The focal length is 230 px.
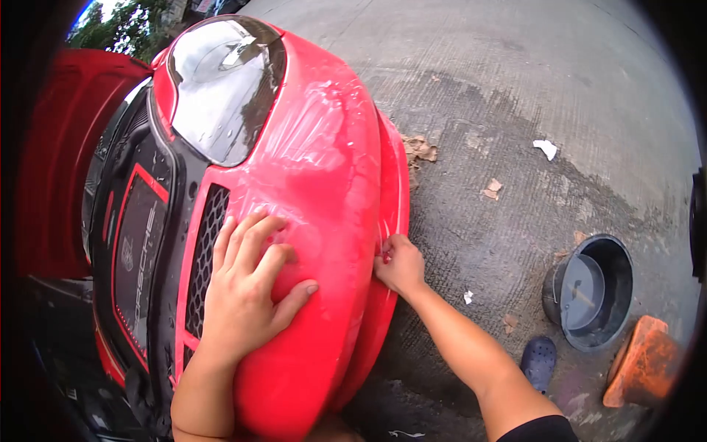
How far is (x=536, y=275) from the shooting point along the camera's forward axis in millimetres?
527

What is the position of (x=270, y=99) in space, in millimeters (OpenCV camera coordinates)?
(-141, -195, 294)

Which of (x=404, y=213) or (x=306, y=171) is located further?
(x=404, y=213)

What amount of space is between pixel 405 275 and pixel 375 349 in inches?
8.47

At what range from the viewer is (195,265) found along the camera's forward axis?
236 millimetres

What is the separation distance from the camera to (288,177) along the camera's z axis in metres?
0.271

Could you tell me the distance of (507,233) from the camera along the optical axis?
59.8 cm

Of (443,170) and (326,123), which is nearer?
(326,123)

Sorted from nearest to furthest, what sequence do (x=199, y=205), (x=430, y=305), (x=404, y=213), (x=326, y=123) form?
1. (x=199, y=205)
2. (x=326, y=123)
3. (x=430, y=305)
4. (x=404, y=213)

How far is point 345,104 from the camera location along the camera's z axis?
320 mm

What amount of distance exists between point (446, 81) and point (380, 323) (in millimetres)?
940

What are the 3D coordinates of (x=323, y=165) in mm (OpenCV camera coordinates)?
(-49, -78, 288)

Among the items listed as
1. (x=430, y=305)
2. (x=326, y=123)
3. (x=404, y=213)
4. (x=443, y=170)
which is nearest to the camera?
(x=326, y=123)

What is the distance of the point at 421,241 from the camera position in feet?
2.354

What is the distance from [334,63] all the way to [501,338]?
0.824 meters

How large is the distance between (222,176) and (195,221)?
69mm

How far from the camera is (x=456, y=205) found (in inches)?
27.27

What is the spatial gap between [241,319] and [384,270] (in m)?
0.302

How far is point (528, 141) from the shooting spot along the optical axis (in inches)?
23.81

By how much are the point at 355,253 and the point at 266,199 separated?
0.433 feet

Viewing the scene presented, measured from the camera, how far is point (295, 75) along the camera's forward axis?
308mm

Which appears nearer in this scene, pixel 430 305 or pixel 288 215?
pixel 288 215

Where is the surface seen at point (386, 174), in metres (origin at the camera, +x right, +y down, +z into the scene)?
(0.059, -0.121, 0.535)
